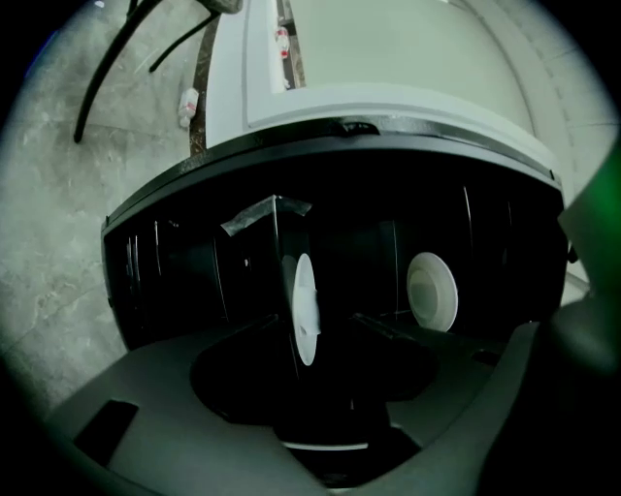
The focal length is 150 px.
The range from the camera to the point at <198, 128> is 39.8 cm.
The range from the camera to the point at <401, 138> is 8.4 cm.
The range from the camera to the point at <211, 257> is 29.0 cm.
The range from the camera to the point at <371, 145> is 8.7 cm.
The range from the camera to the point at <345, 125> is 8.3 cm.
The range from the camera to the point at <213, 174> is 10.0 cm.
The estimated distance from the point at <211, 257> to the point at <213, 174> is 25.4 cm.
